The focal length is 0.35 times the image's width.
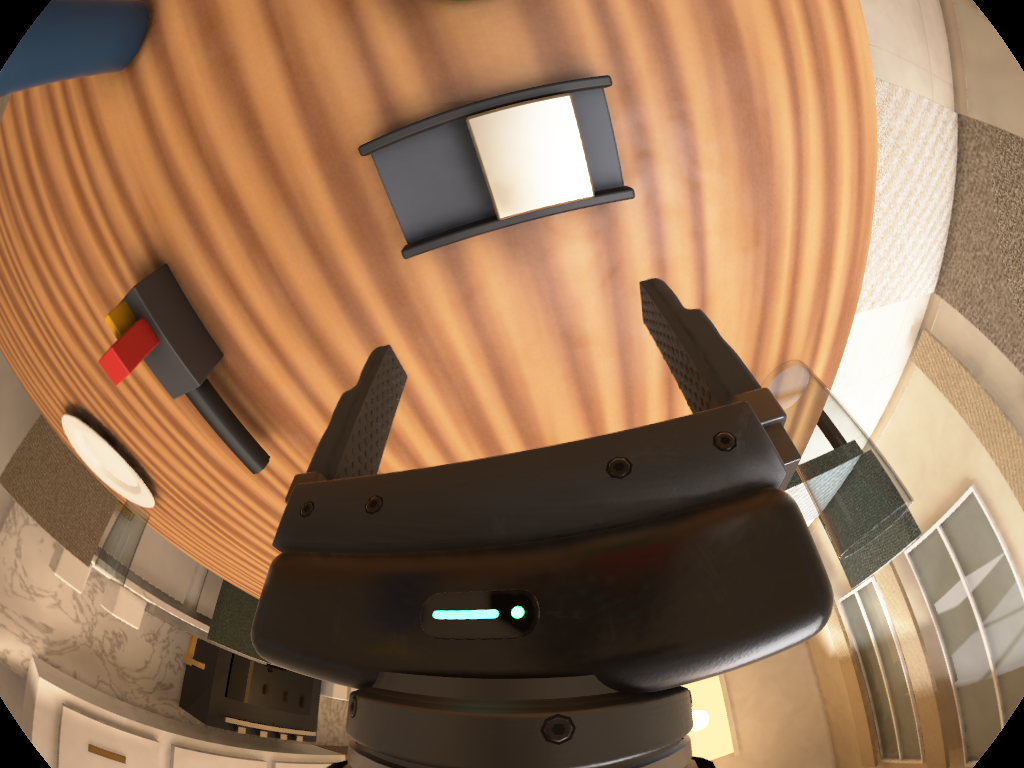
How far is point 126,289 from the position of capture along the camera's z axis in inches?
7.81

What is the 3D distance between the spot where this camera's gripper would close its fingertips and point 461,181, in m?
0.105

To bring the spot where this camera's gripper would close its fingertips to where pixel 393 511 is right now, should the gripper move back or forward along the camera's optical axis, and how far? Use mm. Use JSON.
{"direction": "back", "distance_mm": 85}

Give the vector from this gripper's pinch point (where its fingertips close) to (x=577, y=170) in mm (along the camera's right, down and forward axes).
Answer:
(33, -89, 11)

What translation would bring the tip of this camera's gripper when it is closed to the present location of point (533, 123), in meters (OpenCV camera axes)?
(0.010, -0.107, -0.005)

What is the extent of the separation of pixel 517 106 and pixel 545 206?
0.186 feet

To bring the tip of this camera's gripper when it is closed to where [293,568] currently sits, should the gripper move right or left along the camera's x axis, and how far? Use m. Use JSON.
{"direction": "left", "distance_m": 0.048}

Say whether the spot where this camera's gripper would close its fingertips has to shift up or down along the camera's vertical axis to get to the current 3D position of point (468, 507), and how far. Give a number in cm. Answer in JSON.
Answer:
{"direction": "down", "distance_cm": 4.6}

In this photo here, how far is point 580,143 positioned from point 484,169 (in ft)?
0.169

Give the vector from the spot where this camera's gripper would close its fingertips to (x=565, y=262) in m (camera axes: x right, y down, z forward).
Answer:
(0.035, -0.059, 0.080)

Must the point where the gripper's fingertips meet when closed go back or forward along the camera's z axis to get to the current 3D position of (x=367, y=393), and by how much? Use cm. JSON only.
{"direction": "back", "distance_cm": 2.3}

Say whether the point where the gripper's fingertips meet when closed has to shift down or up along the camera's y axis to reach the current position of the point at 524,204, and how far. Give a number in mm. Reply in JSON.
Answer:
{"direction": "up", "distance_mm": 72}

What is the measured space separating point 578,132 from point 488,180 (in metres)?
0.053

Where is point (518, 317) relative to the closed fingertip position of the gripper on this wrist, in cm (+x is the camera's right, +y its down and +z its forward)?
(0.4, -2.5, 10.6)

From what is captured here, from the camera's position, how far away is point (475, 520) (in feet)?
0.202

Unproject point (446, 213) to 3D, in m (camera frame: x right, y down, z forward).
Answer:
(-0.039, -0.102, 0.198)

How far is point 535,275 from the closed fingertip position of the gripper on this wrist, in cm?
10.0

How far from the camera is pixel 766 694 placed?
2264 mm

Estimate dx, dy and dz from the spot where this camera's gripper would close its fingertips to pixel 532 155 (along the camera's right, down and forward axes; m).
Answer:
(0.009, -0.093, 0.006)

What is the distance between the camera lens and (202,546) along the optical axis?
565 mm
